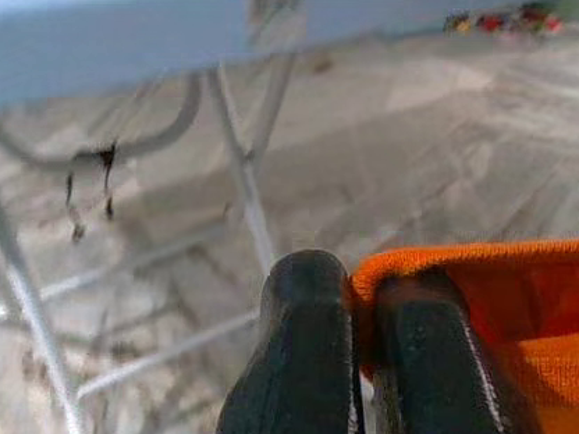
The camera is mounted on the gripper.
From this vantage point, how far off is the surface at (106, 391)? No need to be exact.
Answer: roughly 936 mm
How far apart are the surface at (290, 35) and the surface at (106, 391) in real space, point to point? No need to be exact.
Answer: roughly 782 mm
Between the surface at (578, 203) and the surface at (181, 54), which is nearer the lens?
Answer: the surface at (181, 54)
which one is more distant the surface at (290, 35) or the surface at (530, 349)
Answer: the surface at (290, 35)
